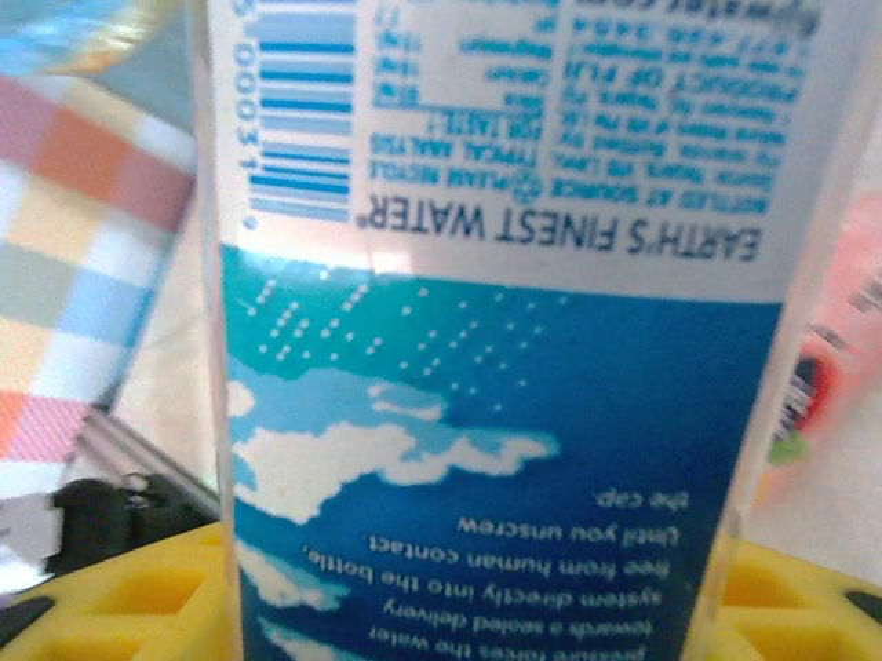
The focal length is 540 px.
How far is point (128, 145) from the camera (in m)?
0.711
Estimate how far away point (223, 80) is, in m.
0.047
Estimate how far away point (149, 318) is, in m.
0.708
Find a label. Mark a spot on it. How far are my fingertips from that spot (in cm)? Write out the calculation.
Where the fingertips would meet: pixel (443, 536), depth ~ 9.3 cm
Label: pixel (516, 219), depth ~ 4.4 cm
Ahead = object depth - fingertip depth = 4.4 - 9.3 = -4.9 cm
Right of the fingertips ~ 0.5 cm
Down from the fingertips ~ -4.4 cm
Total distance = sqrt(ahead**2 + right**2 + down**2) = sqrt((-4.9)**2 + 0.5**2 + (-4.4)**2) = 6.6 cm
